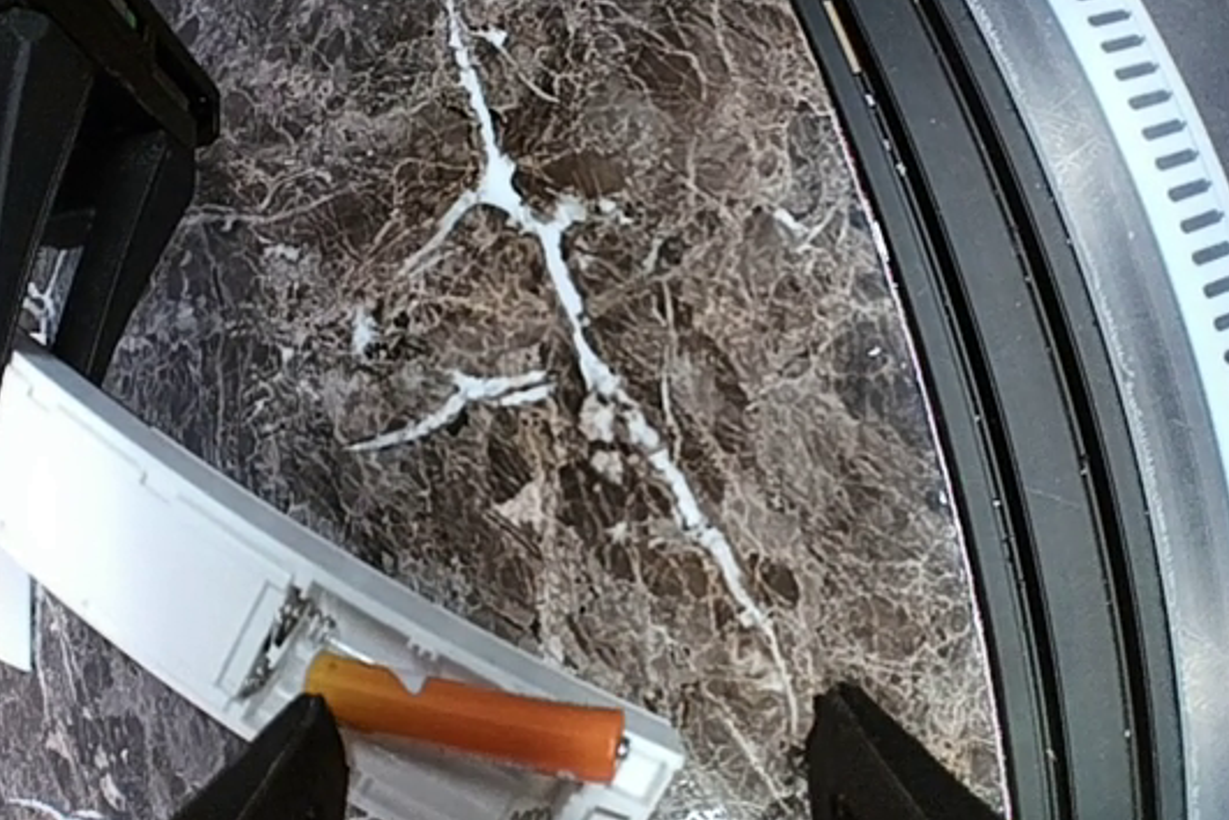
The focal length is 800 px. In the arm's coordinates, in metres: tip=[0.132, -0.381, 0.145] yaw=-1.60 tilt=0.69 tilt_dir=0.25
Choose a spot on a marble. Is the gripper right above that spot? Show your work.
Marble: at (519, 297)
Going straight down, the gripper lands at: (578, 732)
Gap right in the picture ≈ -0.047 m
Gap up in the picture ≈ 0.095 m
Picture right, in the arm's axes = (cos(yaw), sin(yaw)) = (cos(-1.60), sin(-1.60)) = (-0.029, -1.000)
Picture up, in the arm's axes = (-sin(yaw), cos(yaw)) = (1.000, -0.029)
Move = gap right × picture right + gap up × picture up = -0.047 × (-0.029, -1.000) + 0.095 × (1.000, -0.029) = (0.096, 0.044) m
Goal = tip + move = (0.132, -0.381) + (0.096, 0.044) = (0.228, -0.337) m
Length of the move = √(0.096² + 0.044²) = 0.106 m
Lined up (within 0.02 m)? 0.106 ≥ 0.02, so no
